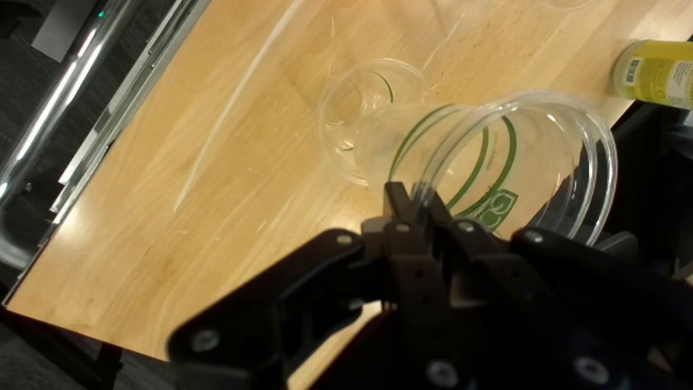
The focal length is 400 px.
| the spot at (289, 50) distance to camera (centimeters) | 36.1 |
| deeper of the spot at (239, 374) and the spot at (192, 184) | spot at (192, 184) |
| the spot at (543, 33) distance from lens (centimeters) | 42.8 |
| depth to the spot at (526, 190) (centimeters) | 20.6 |
| distance camera to the spot at (83, 305) (centimeters) | 38.7 |
| depth to the spot at (297, 104) (centimeters) | 37.9 |
